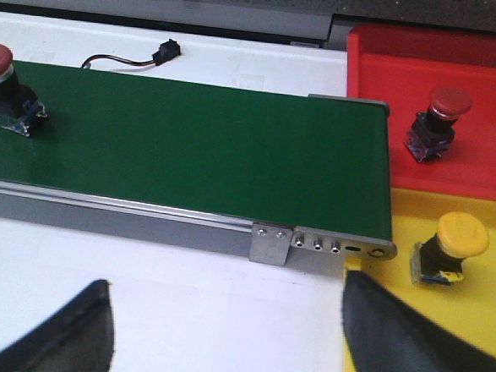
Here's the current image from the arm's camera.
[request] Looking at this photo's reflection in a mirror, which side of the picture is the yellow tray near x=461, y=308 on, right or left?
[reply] Left
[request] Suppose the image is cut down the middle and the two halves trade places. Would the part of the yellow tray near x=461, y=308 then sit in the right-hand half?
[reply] No
